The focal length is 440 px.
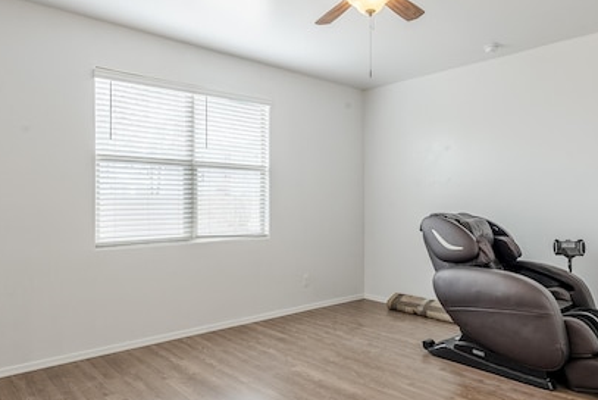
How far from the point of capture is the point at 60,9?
10.8 ft

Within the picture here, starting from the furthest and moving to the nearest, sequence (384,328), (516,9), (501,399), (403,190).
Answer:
(403,190) → (384,328) → (516,9) → (501,399)

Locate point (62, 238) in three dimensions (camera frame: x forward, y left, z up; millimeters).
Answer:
(3271, 1789, -295)

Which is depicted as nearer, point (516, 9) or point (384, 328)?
point (516, 9)

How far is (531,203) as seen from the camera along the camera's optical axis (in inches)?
168

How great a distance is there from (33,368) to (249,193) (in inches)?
93.7

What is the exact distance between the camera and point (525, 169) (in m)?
4.31

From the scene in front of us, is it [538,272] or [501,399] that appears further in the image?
[538,272]

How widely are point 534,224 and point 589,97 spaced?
119cm

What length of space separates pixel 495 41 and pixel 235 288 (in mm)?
3308

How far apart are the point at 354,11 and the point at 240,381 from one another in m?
2.79

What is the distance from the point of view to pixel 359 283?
5621 mm

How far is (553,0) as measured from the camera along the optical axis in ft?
10.6

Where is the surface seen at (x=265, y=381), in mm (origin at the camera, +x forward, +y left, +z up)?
(2975, 233, -1232)

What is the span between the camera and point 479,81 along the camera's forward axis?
4632mm

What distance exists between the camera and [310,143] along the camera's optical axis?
200 inches

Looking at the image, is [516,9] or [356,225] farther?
[356,225]

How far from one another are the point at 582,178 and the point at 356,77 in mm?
2473

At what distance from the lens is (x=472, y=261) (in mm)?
3385

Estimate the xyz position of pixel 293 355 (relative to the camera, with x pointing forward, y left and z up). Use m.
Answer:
(3.51, 0.05, -1.24)

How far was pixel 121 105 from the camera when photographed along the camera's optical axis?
362cm

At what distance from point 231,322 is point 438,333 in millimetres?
1967

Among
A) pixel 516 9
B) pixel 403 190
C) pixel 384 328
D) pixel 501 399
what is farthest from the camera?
pixel 403 190
